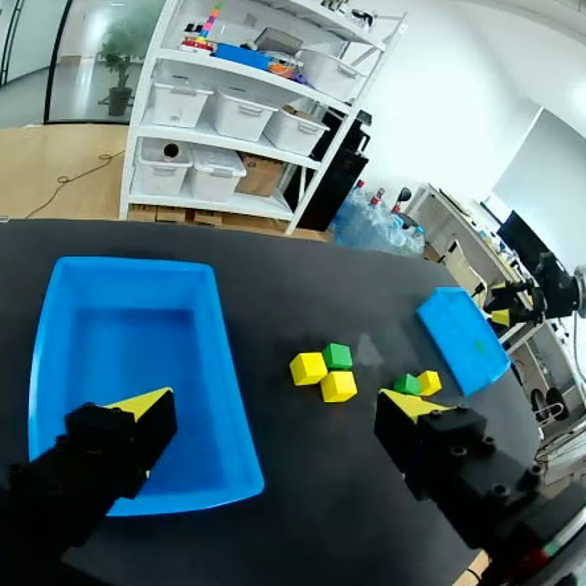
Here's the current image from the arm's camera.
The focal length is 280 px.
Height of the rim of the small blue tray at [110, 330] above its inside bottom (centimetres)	7
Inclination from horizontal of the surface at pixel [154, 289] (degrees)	90
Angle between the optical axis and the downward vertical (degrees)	50
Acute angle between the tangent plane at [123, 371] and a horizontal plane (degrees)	0
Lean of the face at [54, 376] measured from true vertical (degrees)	5
